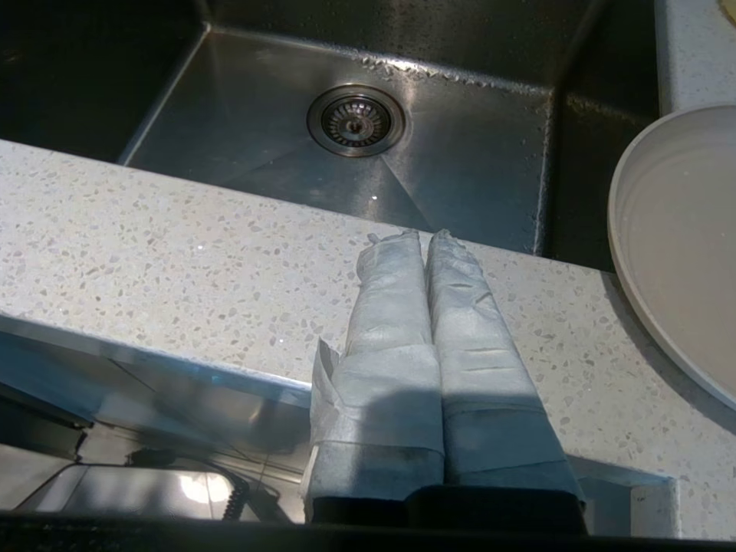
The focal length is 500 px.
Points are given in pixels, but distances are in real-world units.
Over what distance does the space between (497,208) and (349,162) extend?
0.590ft

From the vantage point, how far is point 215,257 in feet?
0.834

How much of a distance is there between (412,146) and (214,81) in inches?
10.76

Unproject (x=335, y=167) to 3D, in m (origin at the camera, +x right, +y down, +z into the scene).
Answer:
(-0.038, -0.127, 0.580)

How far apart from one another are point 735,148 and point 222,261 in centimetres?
30.1

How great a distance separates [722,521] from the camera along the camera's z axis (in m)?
0.206

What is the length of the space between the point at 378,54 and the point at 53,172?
0.478 m

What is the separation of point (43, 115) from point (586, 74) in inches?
21.32

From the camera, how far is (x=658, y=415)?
0.227m

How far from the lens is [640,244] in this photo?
0.258 m

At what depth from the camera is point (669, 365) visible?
0.238 m

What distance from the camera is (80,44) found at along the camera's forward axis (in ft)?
1.589

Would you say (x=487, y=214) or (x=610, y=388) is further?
(x=487, y=214)

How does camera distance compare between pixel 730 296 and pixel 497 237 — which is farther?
pixel 497 237

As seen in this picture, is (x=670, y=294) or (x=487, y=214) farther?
(x=487, y=214)

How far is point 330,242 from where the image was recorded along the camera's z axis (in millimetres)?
259

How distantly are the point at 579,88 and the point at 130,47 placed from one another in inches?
19.72

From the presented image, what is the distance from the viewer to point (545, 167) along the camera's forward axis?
0.571 metres

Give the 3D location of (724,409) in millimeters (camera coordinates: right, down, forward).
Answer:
(168, 63, 227)

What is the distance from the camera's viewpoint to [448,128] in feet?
1.987

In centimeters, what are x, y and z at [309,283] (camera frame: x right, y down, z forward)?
(-2.9, 0.4, 24.8)
